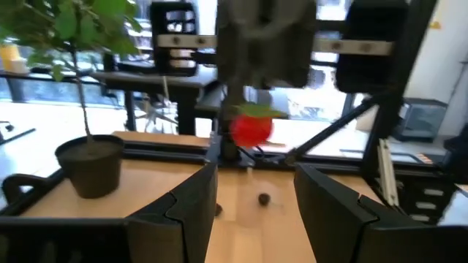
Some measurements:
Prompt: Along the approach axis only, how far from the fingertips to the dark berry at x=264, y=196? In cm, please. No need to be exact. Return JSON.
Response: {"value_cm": 32}

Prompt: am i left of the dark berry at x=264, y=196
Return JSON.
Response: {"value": true}

